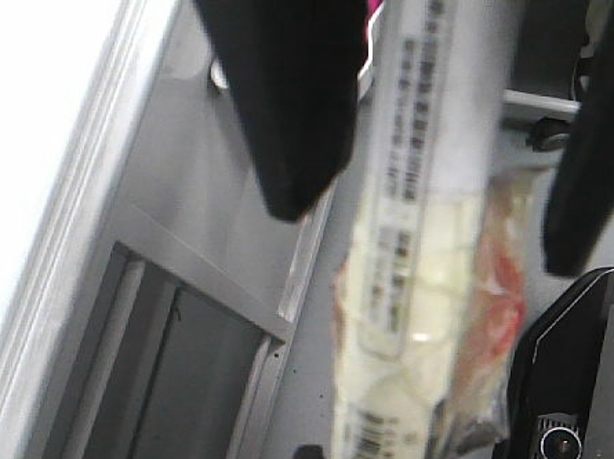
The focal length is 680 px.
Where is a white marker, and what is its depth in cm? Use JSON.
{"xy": [447, 48], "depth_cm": 7.1}
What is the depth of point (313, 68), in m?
0.083
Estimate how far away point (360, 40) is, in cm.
9.6
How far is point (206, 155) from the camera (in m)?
0.412
